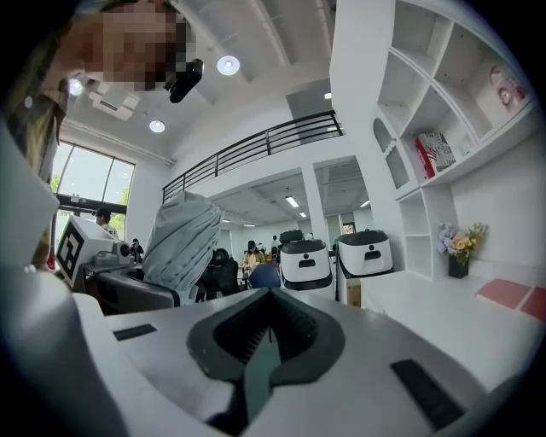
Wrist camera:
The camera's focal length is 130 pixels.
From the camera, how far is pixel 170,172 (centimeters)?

Roughly 405.7 cm.

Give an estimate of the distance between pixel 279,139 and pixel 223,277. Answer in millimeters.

Estimated: 2888 mm.

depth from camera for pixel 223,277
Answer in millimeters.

Estimated at 1269 mm.

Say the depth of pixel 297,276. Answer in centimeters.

Roughly 121.3 cm from the viewpoint.

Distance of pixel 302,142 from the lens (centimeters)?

Pixel 302,142 sits about 246.1 cm away.

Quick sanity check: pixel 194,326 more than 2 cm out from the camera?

yes

